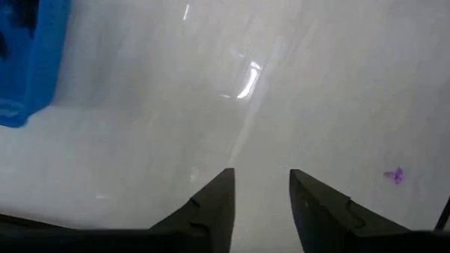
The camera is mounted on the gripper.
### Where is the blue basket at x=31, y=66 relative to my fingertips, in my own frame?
left 17.9 centimeters, up 4.3 centimeters, forward 10.2 centimeters

